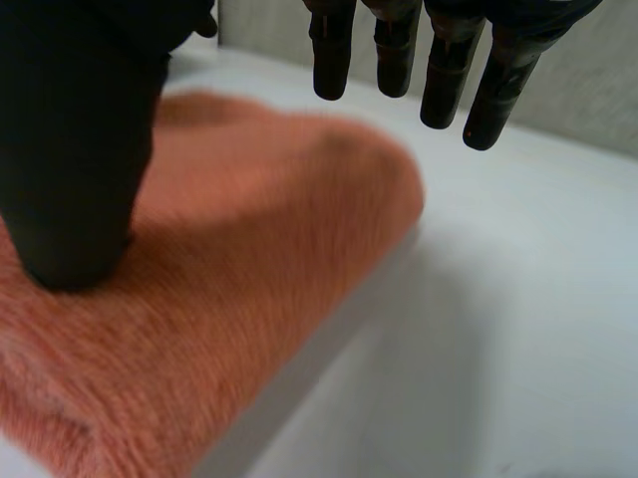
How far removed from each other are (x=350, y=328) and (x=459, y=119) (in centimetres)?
44.2

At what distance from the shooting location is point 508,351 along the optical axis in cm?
16.9

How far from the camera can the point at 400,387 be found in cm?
14.7

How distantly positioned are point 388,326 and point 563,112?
495 mm

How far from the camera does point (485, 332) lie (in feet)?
0.584

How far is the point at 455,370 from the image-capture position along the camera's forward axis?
0.514ft

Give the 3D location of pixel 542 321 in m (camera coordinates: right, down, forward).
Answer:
(0.110, 0.041, 0.189)

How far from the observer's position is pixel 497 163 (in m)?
0.389

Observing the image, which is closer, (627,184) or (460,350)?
(460,350)

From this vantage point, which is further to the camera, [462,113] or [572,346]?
[462,113]

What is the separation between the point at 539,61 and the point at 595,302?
430 millimetres

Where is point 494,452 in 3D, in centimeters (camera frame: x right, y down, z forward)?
(6.0, 7.2, 12.9)

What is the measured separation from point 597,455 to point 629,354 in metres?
0.068

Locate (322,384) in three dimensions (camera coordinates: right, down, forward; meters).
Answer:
(0.003, 0.056, 0.147)

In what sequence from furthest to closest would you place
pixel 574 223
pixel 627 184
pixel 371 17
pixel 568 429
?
1. pixel 371 17
2. pixel 627 184
3. pixel 574 223
4. pixel 568 429

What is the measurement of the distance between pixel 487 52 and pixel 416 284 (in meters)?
0.484

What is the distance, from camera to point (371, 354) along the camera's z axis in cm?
16.0

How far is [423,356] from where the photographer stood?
0.532 feet

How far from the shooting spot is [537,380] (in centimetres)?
15.7

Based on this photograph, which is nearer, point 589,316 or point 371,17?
point 589,316

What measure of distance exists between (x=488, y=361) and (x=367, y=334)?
52 mm

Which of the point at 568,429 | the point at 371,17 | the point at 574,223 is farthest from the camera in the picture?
the point at 371,17

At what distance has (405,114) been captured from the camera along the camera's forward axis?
519 mm
